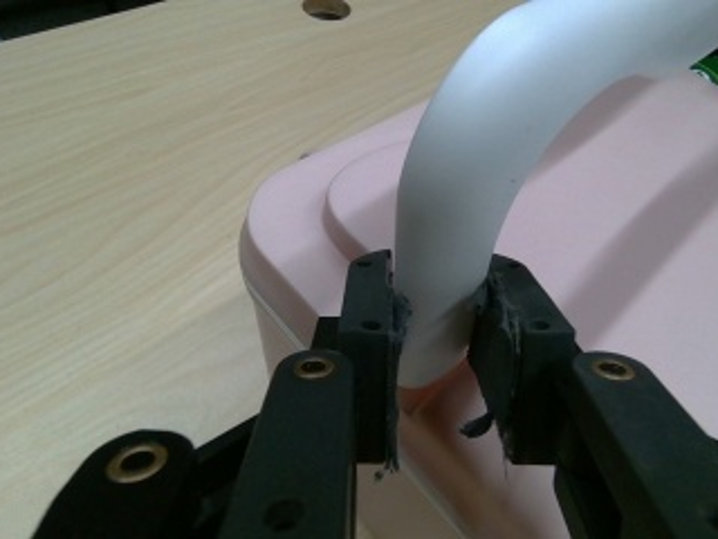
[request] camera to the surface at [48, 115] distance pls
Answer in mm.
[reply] Maybe 370 millimeters.
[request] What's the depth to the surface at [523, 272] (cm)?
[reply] Its depth is about 9.4 centimeters.
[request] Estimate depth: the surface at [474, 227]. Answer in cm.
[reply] Roughly 7.9 centimeters.
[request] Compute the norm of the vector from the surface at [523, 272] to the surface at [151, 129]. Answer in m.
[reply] My estimate is 0.349 meters.
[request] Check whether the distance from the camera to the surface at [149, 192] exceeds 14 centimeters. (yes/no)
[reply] Yes.
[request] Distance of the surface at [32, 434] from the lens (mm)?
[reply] The camera is 242 millimeters from the surface at [32, 434].
